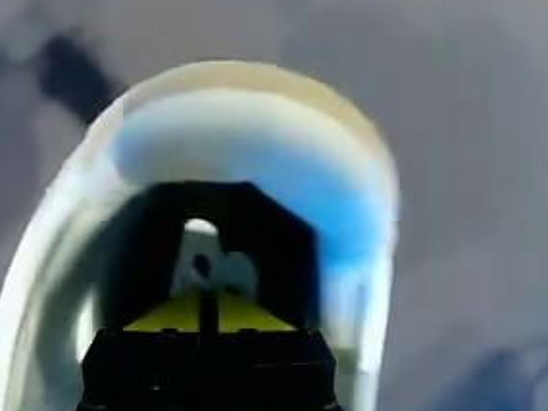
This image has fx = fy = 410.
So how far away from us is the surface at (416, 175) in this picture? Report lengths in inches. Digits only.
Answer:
7.4
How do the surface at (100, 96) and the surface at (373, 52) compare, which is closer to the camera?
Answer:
surface at (100, 96)
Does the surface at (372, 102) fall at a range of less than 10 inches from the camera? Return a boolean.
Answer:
true
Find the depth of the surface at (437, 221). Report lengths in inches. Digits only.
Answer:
7.4
